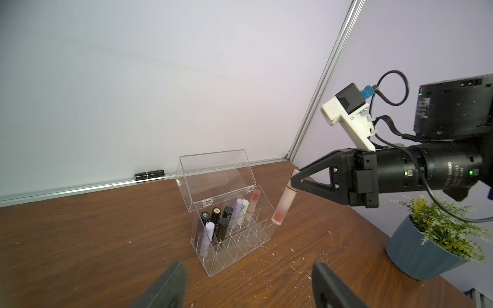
what's the side-to-side gap from the fingers to the peach-pink lipstick
Answer: 6.0 centimeters right to line up with the peach-pink lipstick.
How far does the TCP still need to travel forward to reach the level of the peach-pink lipstick?
Answer: Roughly 16.5 centimeters ahead of the tips.
